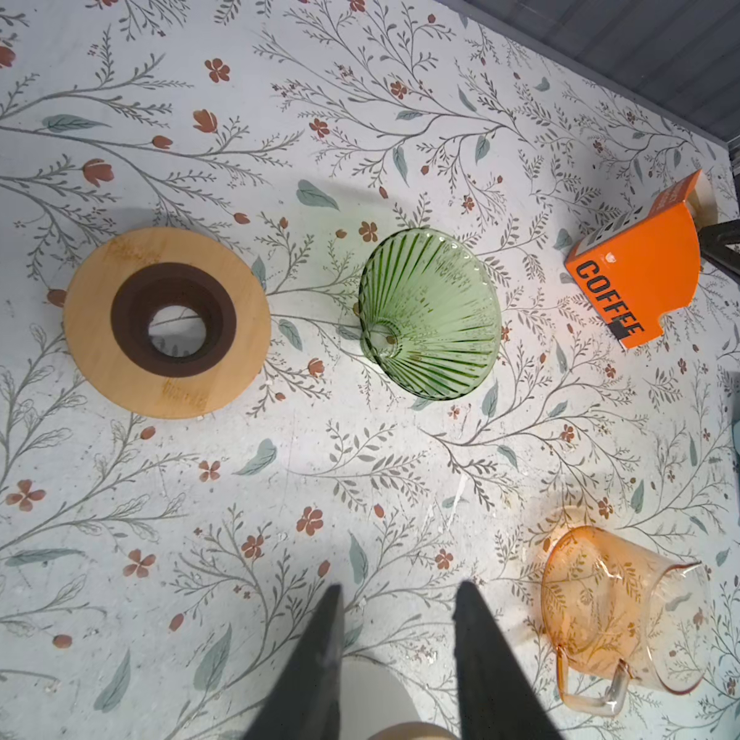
How far to the left or right of where the gripper is pointing is the pitcher (m)? 0.169 right
With 0.2 meters more along my pointing direction, would I still be short of the pitcher? True or false? False
